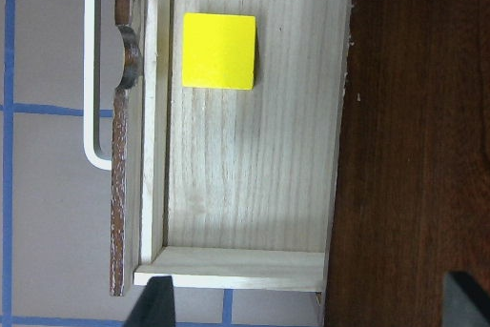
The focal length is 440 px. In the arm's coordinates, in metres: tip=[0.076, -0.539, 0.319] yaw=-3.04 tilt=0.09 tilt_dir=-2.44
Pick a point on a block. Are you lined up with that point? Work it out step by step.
Block: pixel (218, 47)
Going straight down, the gripper lands at: (270, 181)
Error right in the image ≈ -0.036 m
Error up in the image ≈ 0.101 m
Image right, in the arm's axes = (cos(yaw), sin(yaw)) = (cos(-3.04), sin(-3.04)) = (-0.995, -0.101)
Image up, in the arm's axes = (-sin(yaw), cos(yaw)) = (0.101, -0.995)
Move = error right × image right + error up × image up = -0.036 × (-0.995, -0.101) + 0.101 × (0.101, -0.995) = (0.046, -0.097) m
Goal = tip + move = (0.076, -0.539) + (0.046, -0.097) = (0.122, -0.636) m
Distance to move = √(0.046² + (-0.097)²) = 0.107 m
Lined up (within 0.02 m)? 0.107 ≥ 0.02, so no
